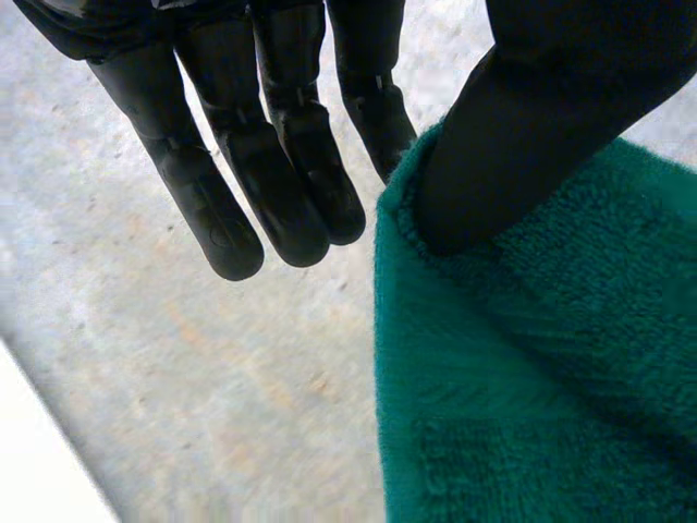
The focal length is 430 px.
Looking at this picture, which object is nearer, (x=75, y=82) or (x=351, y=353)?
(x=351, y=353)

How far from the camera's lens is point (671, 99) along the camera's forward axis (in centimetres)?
66.1

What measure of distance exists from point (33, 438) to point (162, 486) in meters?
0.195

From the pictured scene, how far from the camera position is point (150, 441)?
23.40 inches

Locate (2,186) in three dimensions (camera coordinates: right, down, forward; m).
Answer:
(-0.576, -0.130, 0.704)

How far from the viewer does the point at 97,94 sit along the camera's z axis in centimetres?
73.4

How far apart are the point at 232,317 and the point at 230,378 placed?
3.42 inches

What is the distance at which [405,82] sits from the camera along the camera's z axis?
69.9cm

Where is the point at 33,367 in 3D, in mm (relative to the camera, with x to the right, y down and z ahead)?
(-471, 153, 630)

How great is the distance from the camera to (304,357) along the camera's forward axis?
0.607 m

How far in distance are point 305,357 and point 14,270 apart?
1.593 ft

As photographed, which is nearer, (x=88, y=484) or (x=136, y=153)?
(x=88, y=484)

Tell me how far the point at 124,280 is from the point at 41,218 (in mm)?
186

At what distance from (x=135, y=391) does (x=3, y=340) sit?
22.8cm

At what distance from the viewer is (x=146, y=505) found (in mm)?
576

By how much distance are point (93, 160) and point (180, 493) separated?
0.537 m

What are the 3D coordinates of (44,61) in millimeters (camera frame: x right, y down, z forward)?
(-546, -364, 758)

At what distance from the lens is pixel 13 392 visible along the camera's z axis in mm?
609

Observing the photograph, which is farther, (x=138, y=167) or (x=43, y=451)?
(x=138, y=167)

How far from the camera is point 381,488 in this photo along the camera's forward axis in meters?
0.562

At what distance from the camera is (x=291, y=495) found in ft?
1.857
